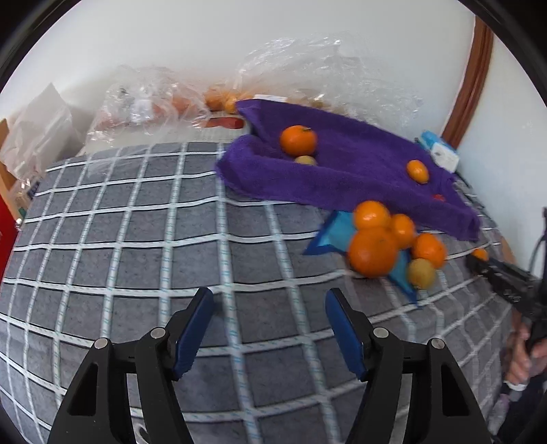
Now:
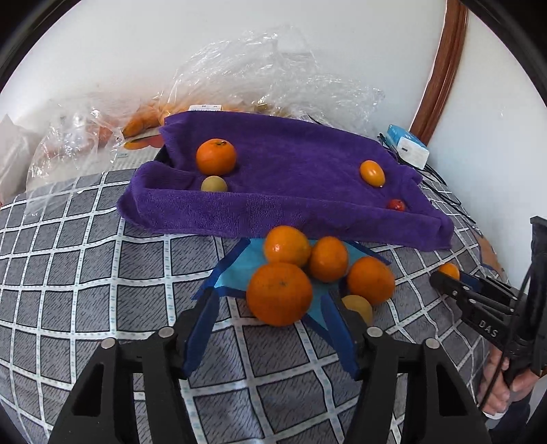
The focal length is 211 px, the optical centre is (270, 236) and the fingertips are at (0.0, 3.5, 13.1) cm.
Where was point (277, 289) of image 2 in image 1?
[378, 245]
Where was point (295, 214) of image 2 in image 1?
[374, 194]
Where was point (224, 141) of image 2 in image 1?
[308, 128]
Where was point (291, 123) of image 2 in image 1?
[349, 121]
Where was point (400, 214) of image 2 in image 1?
[445, 205]
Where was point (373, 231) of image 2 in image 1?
[426, 217]
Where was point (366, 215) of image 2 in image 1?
[423, 202]
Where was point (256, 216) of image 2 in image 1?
[348, 191]
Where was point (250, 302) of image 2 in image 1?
[353, 256]
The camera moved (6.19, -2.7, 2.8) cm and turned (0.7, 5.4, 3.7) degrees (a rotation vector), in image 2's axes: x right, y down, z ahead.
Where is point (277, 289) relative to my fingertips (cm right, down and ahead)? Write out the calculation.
In image 1: (378, 245)
Lens distortion: too large to triangulate
Depth by eye ≈ 11.6 cm
Right of the camera = (x − centre x) × depth / focal length = (277 − 270) × 11.6 / 211 = 0.4 cm
Down from the camera = (y − centre y) × depth / focal length = (289 − 236) × 11.6 / 211 = 2.9 cm
From the fingertips = (right, down, depth) − fingertips = (0.4, 2.9, 11.6) − (0.0, 3.5, 13.1) = (0.4, -0.6, -1.5) cm
Between the fingers? yes
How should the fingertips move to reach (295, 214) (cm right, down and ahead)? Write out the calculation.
In image 1: (374, 194)
Lens distortion: too large to triangulate
Depth by eye ≈ 16.0 cm
Right of the camera = (x − centre x) × depth / focal length = (295 − 270) × 16.0 / 211 = 1.9 cm
Down from the camera = (y − centre y) × depth / focal length = (214 − 236) × 16.0 / 211 = -1.7 cm
From the fingertips = (right, down, depth) − fingertips = (1.9, -1.7, 16.0) − (0.0, 3.5, 13.1) = (1.9, -5.2, 2.9) cm
Between the fingers? no
